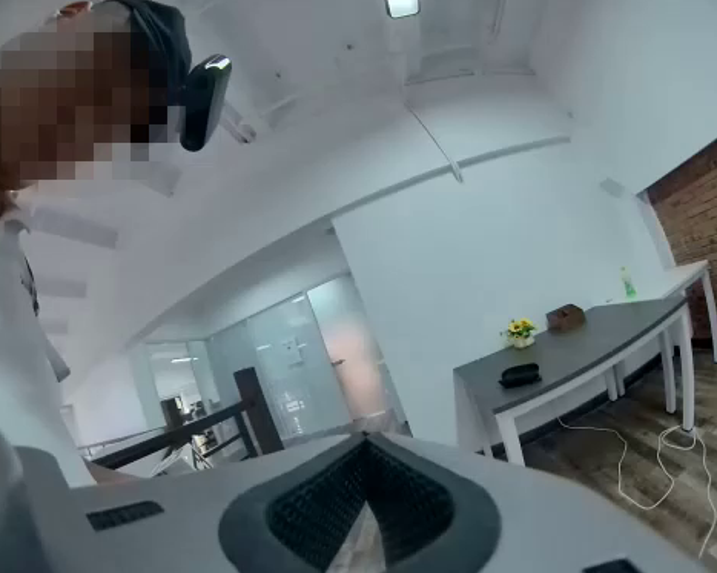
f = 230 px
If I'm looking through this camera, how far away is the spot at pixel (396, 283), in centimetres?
Approx. 161.9 cm.

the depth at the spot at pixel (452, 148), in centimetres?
Approx. 165.4 cm.

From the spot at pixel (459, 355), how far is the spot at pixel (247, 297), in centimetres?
Approx. 363.8 cm.

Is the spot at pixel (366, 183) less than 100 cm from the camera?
No.

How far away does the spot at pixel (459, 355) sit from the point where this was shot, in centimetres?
Approx. 144.8 cm.

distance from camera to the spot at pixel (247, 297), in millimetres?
Approx. 3920 mm.

